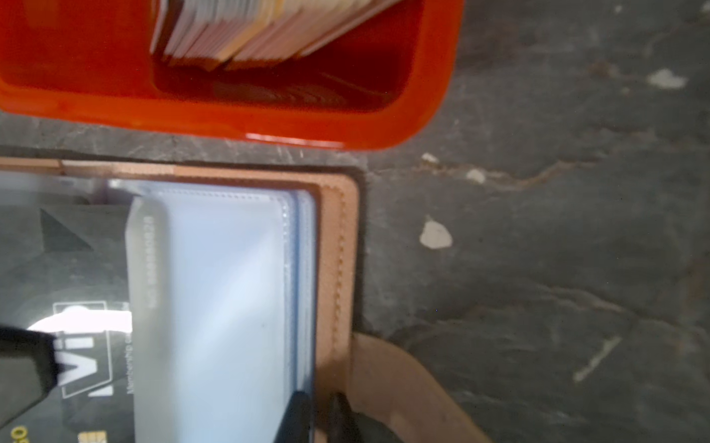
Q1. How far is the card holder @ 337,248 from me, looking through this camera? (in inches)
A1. I'd say 3.6 inches.

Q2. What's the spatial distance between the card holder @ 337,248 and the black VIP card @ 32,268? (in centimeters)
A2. Estimated: 10.4 centimeters.

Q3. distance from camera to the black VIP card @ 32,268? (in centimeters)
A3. I'd say 10.2 centimeters.

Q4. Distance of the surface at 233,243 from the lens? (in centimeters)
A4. About 9.1 centimeters from the camera.

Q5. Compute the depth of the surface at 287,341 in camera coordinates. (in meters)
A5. The depth is 0.092 meters.

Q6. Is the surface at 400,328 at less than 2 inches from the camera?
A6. nope

